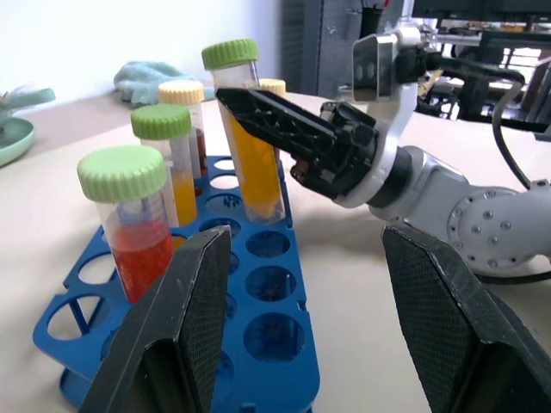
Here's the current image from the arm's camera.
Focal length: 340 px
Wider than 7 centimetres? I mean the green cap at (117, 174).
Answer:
No.
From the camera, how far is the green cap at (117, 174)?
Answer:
Approximately 0.131 metres.
